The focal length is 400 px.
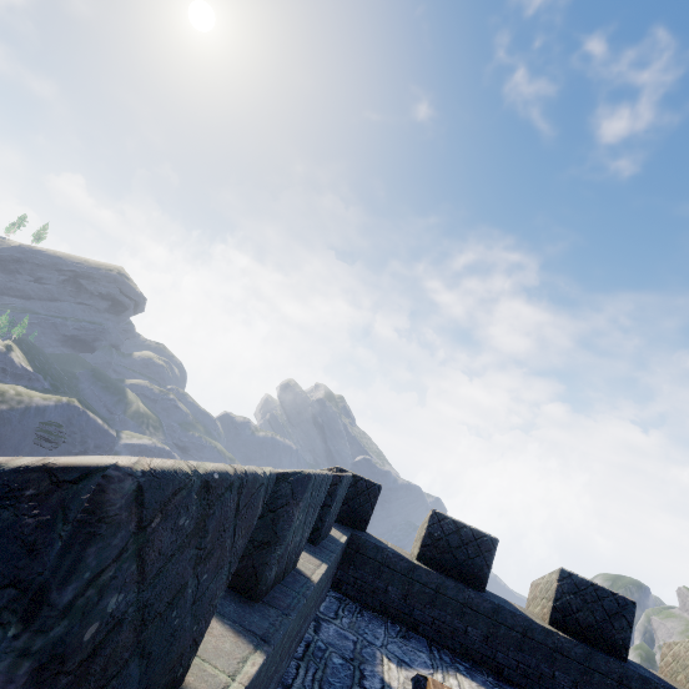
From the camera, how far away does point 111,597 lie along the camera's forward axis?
1.07 m

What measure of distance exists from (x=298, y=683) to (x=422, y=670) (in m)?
2.52

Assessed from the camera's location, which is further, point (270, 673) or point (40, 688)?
point (270, 673)

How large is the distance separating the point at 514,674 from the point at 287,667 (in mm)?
4772

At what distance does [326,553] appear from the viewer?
211 inches

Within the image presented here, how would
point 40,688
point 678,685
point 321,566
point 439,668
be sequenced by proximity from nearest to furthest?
point 40,688 → point 321,566 → point 439,668 → point 678,685

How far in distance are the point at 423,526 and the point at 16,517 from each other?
8426mm

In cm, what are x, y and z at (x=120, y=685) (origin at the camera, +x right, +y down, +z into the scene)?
(-69, 107, 131)

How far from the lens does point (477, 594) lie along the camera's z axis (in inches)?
287

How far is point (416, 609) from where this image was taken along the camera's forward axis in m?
7.34

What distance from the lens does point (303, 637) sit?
17.3ft

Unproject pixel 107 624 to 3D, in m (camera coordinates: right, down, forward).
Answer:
(-0.62, 0.74, 1.10)

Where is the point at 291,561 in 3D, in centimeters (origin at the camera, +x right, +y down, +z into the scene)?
(-48, 205, 384)

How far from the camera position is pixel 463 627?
7176 mm

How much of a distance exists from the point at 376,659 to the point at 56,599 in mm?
6116

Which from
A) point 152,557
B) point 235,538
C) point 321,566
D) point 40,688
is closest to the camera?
point 40,688

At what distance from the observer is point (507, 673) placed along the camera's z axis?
22.7 ft

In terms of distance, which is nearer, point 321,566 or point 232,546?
point 232,546

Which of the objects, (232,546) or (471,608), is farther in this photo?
(471,608)

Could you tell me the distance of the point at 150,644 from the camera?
1.41m

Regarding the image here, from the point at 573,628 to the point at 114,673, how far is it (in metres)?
8.67

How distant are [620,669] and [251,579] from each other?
740cm

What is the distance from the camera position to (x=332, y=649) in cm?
533
